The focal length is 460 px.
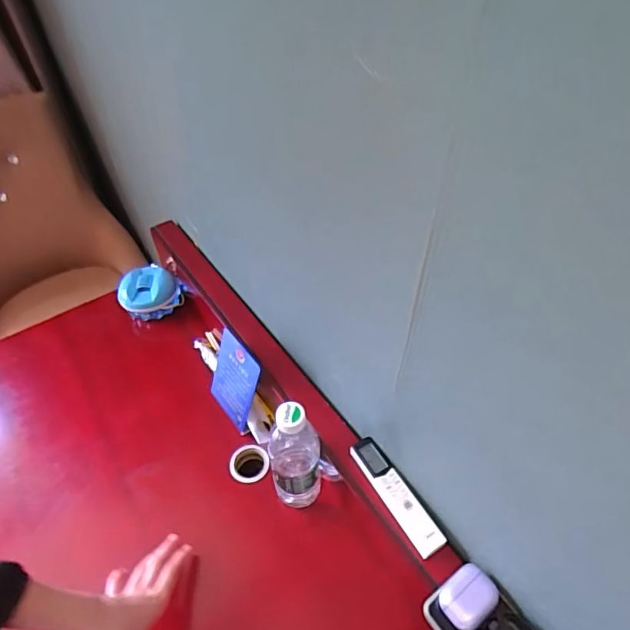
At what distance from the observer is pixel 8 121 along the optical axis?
1.210 meters

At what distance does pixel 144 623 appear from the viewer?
495 mm

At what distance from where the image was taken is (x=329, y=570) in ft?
2.088

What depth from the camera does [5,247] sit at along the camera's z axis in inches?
52.34

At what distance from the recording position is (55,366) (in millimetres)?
842

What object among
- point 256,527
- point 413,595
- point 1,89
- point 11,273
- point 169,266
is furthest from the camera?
point 11,273

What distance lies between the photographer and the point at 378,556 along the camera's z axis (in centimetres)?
62.6

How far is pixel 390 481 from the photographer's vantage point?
1.828 ft

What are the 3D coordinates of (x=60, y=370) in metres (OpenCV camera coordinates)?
(-0.463, 0.101, 0.834)

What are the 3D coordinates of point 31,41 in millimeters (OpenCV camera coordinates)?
(-735, -710, 1190)

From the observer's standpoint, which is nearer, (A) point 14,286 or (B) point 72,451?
(B) point 72,451

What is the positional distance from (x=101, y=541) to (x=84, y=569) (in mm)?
40

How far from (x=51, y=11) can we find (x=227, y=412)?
3.602ft

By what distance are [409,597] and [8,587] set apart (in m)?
0.459

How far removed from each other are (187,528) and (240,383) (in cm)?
22.2

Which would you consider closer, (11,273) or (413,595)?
(413,595)

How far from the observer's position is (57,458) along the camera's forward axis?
72.7cm

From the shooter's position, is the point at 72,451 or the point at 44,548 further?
the point at 72,451

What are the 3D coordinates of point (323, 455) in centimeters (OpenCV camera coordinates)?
(1.1, 18.6, 60.9)

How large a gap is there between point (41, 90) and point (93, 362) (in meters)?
0.884

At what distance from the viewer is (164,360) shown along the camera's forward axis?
0.846 m

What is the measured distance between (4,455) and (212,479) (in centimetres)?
34.1

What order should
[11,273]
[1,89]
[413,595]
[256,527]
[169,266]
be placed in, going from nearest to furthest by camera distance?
[413,595] → [256,527] → [169,266] → [1,89] → [11,273]
